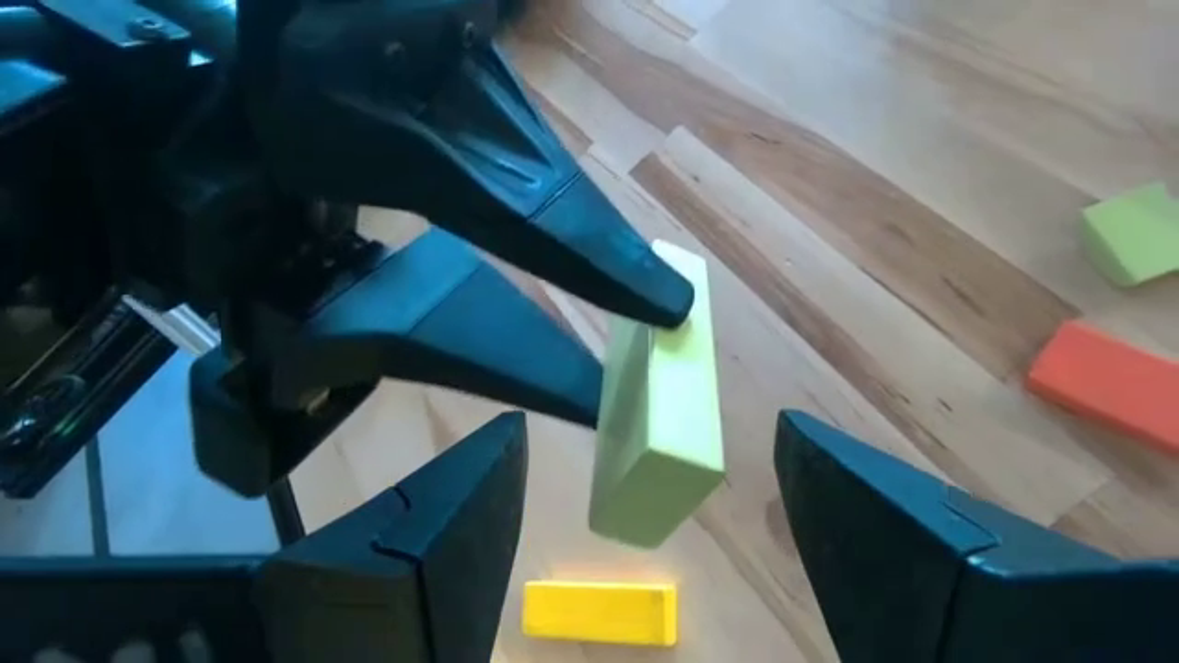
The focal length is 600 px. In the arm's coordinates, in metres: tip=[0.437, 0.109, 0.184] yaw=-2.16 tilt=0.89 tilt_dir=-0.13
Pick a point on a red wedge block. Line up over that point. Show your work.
Red wedge block: at (1102, 378)
Spot straight below the gripper: (658, 437)
Gap right in the image ≈ 0.107 m
Gap up in the image ≈ 0.050 m
Image right, in the arm's axes = (cos(yaw), sin(yaw)) = (cos(-2.16), sin(-2.16)) = (-0.556, -0.831)
Image up, in the arm's axes = (-sin(yaw), cos(yaw)) = (0.831, -0.556)
Move = gap right · image right + gap up · image up = 0.107 · (-0.556, -0.831) + 0.050 · (0.831, -0.556) = (-0.018, -0.117) m
Goal = tip + move = (0.437, 0.109) + (-0.018, -0.117) = (0.419, -0.008) m
Length of the move = √((-0.018)² + (-0.117)²) = 0.118 m
Lined up to begin with (within 0.02 m)? 0.118 ≥ 0.02, so no
